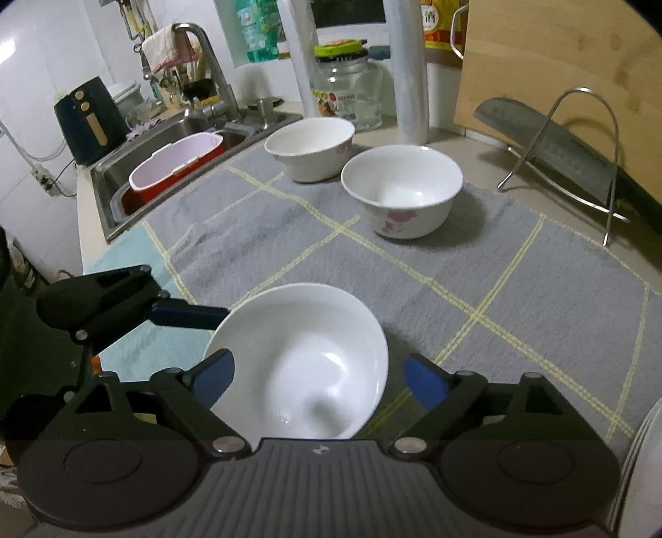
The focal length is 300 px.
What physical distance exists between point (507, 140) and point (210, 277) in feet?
1.141

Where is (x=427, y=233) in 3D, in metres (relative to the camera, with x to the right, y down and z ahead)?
(0.094, -0.043, 0.255)

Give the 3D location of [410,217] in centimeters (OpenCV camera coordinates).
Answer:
(7.1, -5.1, 23.2)

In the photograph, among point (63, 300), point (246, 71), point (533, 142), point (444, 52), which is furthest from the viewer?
point (246, 71)

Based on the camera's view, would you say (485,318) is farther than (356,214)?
No

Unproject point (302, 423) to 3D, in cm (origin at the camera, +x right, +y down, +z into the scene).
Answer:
(-1.0, 8.1, 16.4)

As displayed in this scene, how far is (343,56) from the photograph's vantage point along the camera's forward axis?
0.355m

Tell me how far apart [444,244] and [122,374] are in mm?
321

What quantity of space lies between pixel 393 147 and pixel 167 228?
29.7 cm

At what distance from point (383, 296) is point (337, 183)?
16.5 cm

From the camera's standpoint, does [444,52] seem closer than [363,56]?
Yes

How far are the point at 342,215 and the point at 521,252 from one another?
183 millimetres

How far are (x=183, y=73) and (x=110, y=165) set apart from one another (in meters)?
0.411

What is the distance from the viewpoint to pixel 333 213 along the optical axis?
318 mm

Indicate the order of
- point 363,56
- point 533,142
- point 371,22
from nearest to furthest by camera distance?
point 533,142, point 363,56, point 371,22

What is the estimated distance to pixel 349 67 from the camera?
1.209ft

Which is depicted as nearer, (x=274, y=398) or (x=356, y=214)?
(x=274, y=398)

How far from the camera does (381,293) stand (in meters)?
0.242

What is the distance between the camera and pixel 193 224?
0.358m

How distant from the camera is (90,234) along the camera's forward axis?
43.7 cm

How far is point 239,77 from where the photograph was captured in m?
0.702

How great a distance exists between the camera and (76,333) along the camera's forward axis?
0.125 m

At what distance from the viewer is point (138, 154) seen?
0.824 metres
